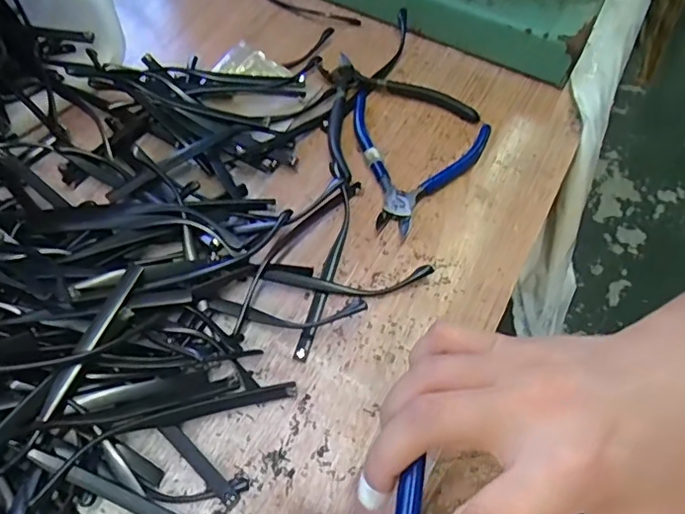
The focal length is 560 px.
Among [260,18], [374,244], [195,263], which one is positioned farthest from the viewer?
[260,18]

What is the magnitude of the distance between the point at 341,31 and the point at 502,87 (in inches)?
5.58

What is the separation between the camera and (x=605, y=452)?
19.1cm

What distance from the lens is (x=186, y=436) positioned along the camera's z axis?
0.29 meters

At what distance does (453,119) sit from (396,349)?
0.20 meters

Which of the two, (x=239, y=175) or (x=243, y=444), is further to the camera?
(x=239, y=175)

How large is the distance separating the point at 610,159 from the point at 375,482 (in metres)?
1.44

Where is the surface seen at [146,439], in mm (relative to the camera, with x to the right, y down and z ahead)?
(-106, 98, 299)

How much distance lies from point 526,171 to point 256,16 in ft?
0.89

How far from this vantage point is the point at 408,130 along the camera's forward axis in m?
0.42

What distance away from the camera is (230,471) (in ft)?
0.96

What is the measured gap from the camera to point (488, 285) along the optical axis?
359mm

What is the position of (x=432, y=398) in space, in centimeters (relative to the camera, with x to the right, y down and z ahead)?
(3.2, 5.2, 20.7)

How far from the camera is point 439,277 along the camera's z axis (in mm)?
361

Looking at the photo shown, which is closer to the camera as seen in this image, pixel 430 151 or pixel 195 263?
pixel 195 263

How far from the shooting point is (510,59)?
0.46 meters

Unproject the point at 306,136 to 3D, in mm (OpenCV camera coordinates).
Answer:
(-27, -90, 415)

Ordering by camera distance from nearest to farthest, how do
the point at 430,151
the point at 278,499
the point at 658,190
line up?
the point at 278,499 → the point at 430,151 → the point at 658,190

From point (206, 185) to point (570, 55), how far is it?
292 mm

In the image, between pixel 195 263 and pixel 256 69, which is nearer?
pixel 195 263

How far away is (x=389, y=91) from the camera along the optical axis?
437 millimetres

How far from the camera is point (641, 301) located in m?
1.23

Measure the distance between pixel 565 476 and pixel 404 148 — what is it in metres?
0.27
